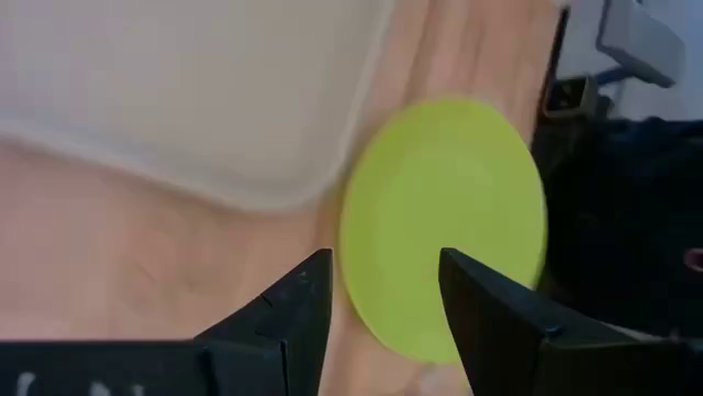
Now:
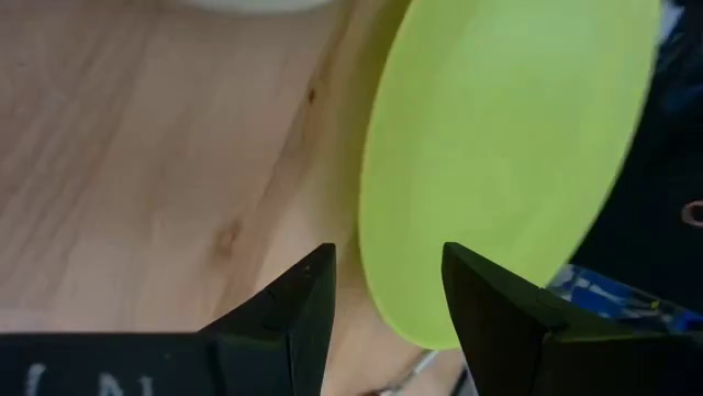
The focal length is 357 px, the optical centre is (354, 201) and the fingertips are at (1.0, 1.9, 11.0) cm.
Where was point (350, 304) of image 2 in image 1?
[355, 336]
